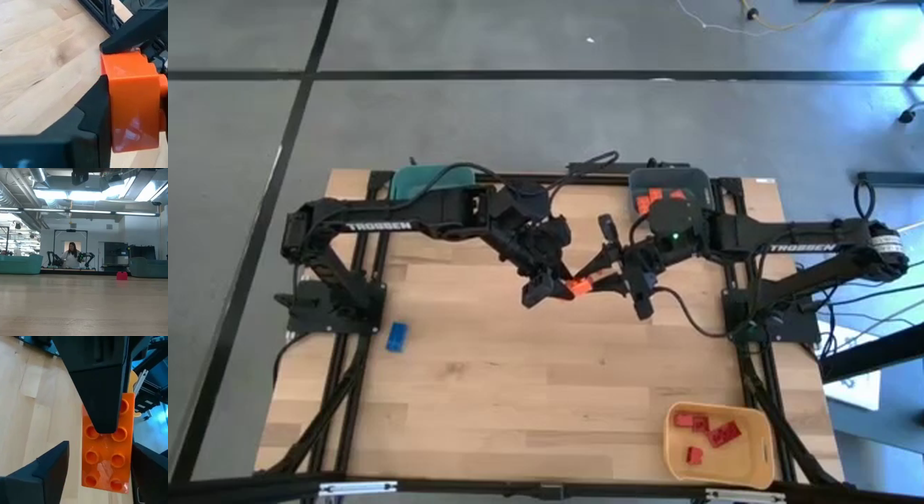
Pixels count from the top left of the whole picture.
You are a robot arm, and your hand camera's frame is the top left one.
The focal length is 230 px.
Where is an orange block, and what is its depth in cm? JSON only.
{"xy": [132, 102], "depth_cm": 8.8}
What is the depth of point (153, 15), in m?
0.13
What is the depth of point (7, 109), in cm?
37.1
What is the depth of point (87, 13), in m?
0.66
